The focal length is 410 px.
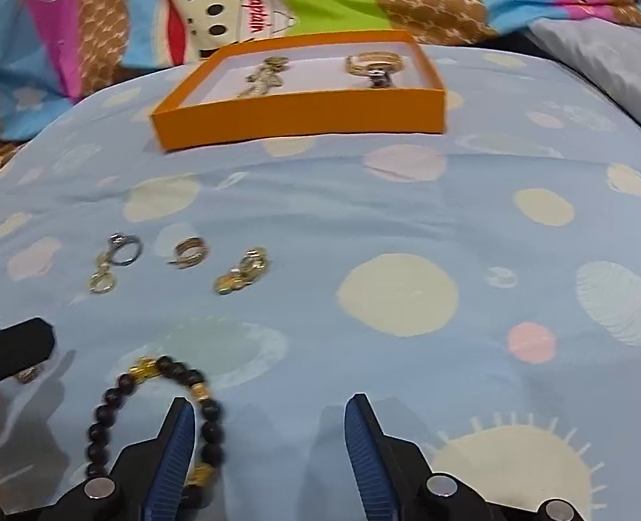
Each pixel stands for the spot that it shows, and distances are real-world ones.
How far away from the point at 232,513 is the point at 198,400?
0.145ft

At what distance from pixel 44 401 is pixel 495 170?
0.26 metres

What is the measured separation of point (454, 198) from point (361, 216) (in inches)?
2.03

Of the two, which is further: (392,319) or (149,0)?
(149,0)

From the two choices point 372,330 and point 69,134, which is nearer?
point 372,330

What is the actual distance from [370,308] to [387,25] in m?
0.51

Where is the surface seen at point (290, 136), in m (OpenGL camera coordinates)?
(-0.019, 0.086, -0.275)

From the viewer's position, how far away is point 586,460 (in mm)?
104

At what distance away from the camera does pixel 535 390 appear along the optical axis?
12.5 cm

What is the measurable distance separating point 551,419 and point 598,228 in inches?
4.62

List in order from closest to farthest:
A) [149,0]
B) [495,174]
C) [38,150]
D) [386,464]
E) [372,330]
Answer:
1. [386,464]
2. [372,330]
3. [495,174]
4. [38,150]
5. [149,0]

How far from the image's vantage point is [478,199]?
0.20 m

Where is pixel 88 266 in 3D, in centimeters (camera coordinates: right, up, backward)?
(-12.9, -0.1, -20.4)

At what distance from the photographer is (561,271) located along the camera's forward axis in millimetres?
163

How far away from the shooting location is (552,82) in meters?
0.34

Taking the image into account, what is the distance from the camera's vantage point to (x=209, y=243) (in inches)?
7.98

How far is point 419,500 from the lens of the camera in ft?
0.22

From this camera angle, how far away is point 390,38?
39.7 cm

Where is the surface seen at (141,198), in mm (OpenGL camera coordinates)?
(-114, 42, -247)

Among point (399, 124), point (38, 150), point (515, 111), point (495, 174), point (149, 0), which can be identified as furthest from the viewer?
point (149, 0)

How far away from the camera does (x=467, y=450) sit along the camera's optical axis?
0.374 ft

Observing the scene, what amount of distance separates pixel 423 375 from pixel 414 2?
21.00 inches

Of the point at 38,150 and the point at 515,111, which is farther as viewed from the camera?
the point at 38,150
